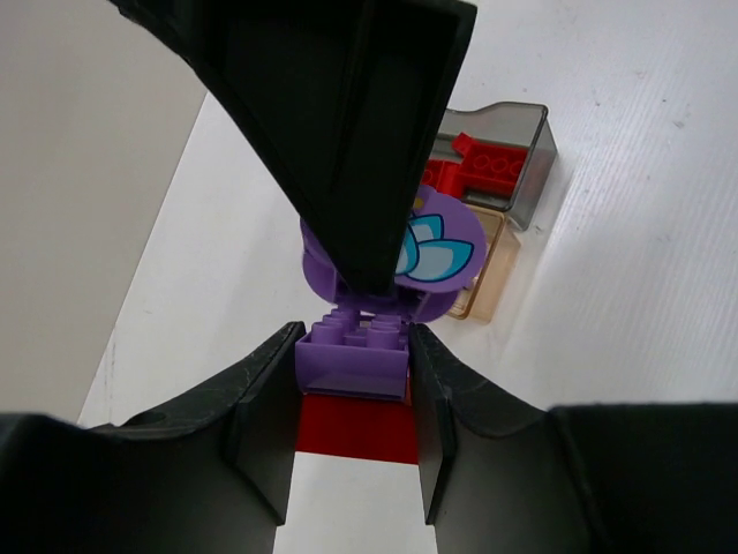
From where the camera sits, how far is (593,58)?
36.4 centimetres

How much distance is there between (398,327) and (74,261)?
1.939ft

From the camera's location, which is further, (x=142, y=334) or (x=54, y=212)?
(x=142, y=334)

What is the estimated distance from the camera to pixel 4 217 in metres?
0.505

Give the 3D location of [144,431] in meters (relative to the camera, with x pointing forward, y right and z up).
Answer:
(0.064, -0.033, -0.021)

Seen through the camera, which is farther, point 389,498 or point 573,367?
point 389,498

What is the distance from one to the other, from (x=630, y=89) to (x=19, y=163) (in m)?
0.614

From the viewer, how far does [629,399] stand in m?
0.306

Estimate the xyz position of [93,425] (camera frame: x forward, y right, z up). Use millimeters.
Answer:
(628, -392, -199)

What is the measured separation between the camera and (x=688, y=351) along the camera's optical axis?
0.294m

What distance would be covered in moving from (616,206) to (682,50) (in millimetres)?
125

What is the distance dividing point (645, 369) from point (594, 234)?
0.103 meters

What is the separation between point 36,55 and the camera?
48.1cm

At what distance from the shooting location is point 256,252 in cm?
52.4

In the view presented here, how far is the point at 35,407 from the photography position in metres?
0.601

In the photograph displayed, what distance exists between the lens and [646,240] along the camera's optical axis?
1.048 ft

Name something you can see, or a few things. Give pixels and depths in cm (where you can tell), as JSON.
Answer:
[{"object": "red brick", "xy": [355, 431], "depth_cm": 13.3}, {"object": "tan bin", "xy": [490, 283]}, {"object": "desk", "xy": [646, 300], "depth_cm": 31.2}, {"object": "purple brick", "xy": [352, 372], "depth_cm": 12.5}]

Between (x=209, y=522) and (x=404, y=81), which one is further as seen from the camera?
(x=404, y=81)
